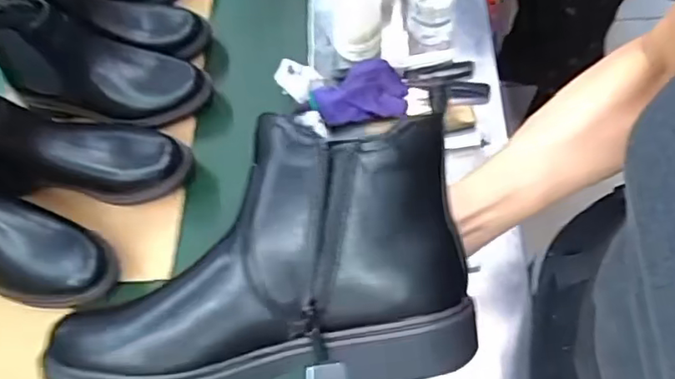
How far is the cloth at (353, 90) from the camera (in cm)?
68.6
